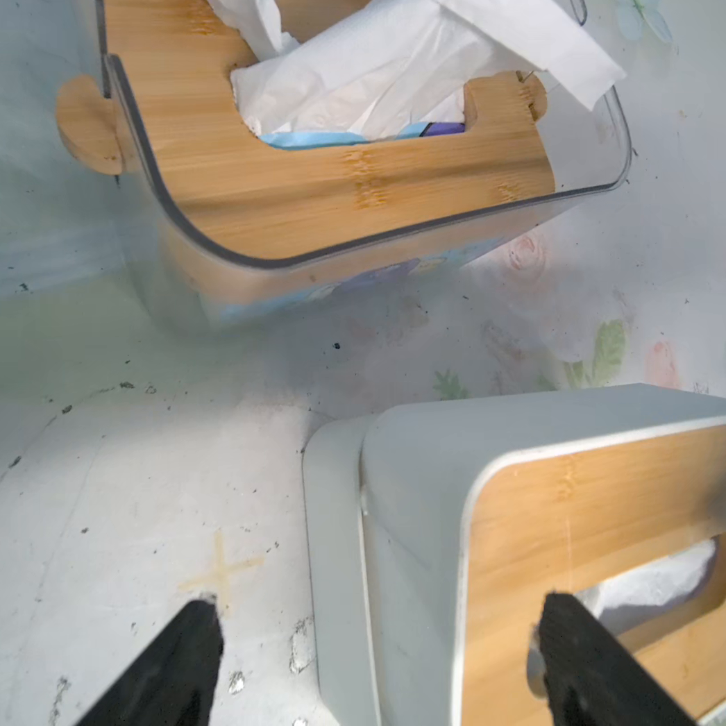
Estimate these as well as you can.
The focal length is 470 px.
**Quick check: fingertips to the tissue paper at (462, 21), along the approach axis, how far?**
about 88 mm

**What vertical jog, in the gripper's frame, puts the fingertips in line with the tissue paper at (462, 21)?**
103 mm up

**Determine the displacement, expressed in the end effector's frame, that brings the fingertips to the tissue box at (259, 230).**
37 mm to the left, 51 mm up, 79 mm forward

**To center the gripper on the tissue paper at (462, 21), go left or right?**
right

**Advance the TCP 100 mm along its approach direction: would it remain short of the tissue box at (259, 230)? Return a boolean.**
false

